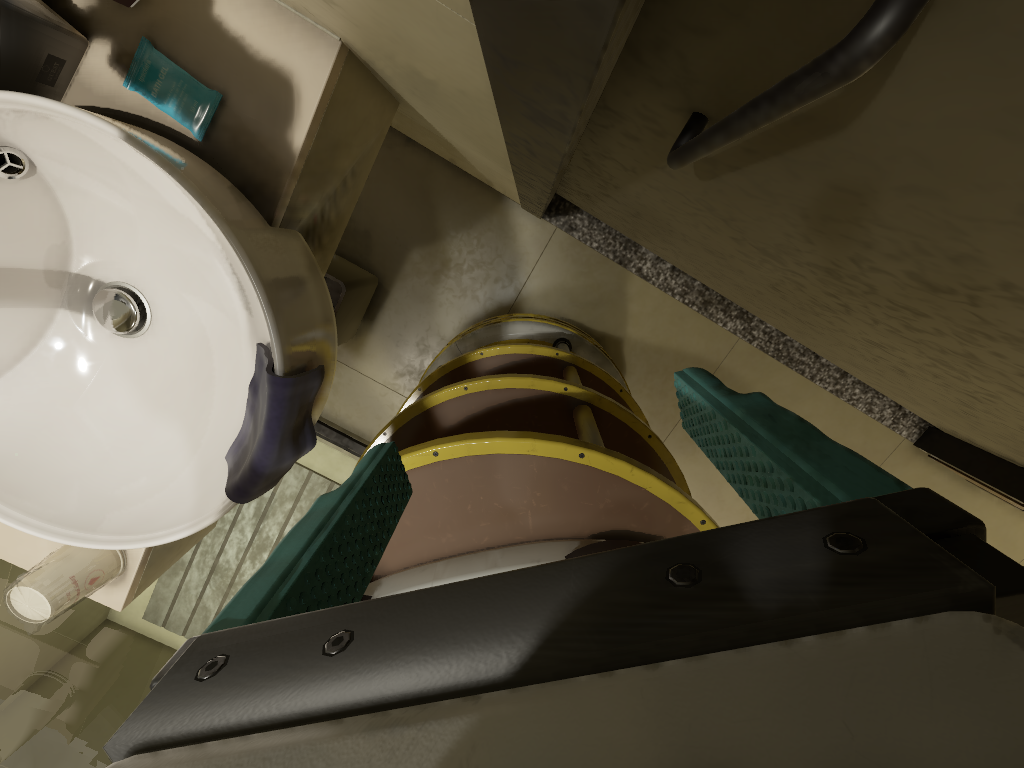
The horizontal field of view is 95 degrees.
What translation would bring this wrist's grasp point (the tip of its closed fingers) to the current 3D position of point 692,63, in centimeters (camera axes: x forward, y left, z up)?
(10.8, -10.3, 22.0)

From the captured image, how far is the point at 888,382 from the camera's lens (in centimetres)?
107.0

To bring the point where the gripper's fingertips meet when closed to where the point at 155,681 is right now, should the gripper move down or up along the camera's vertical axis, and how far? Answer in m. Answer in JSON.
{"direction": "down", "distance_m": 0.035}

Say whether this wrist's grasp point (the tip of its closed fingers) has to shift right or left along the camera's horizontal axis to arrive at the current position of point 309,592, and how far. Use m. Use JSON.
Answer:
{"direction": "left", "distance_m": 0.059}

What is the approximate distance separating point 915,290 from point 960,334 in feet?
0.341

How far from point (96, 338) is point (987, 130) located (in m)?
0.852

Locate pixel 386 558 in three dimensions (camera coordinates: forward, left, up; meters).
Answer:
(0.506, 0.136, -0.189)

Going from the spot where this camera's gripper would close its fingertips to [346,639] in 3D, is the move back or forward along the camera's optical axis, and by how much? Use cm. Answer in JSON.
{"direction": "back", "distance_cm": 11.6}

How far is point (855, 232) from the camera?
393 mm

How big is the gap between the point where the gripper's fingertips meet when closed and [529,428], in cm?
51.6

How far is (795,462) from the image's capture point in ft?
0.326

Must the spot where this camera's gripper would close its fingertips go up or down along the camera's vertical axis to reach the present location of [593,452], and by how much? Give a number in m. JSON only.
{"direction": "down", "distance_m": 0.048}

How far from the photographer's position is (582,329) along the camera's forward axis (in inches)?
52.21

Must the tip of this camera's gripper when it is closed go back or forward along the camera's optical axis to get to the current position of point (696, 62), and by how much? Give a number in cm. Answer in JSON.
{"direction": "forward", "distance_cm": 10.4}

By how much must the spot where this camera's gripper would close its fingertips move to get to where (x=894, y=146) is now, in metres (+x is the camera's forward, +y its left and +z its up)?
(0.073, -0.201, 0.151)

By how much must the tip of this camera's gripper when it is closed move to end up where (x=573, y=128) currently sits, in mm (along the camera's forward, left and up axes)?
(90, -26, 170)

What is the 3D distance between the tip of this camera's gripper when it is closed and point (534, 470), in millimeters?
293

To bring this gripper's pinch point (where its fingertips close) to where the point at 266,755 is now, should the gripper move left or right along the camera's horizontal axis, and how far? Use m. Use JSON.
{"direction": "left", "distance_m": 0.038}

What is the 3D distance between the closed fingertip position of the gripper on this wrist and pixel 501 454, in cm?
28.6

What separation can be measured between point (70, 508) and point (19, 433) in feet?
0.385
